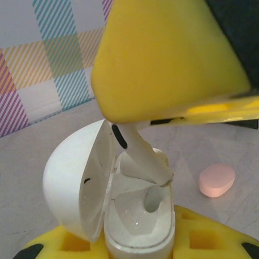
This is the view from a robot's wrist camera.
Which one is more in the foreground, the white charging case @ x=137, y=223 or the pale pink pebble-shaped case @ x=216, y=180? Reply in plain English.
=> When the white charging case @ x=137, y=223 and the pale pink pebble-shaped case @ x=216, y=180 are compared by distance to the camera, the closer is the white charging case.
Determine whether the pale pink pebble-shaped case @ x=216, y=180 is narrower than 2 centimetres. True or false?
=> False.
